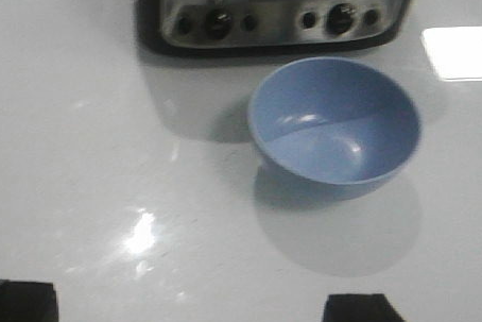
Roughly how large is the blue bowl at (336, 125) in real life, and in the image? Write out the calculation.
Actual size ≈ 13.0 cm
Edges: (255, 89), (405, 164)
Size in the image = √((405 - 255)² + (164 - 89)²) = 168 px
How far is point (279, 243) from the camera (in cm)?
41.1
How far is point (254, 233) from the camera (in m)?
0.42
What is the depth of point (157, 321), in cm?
37.4
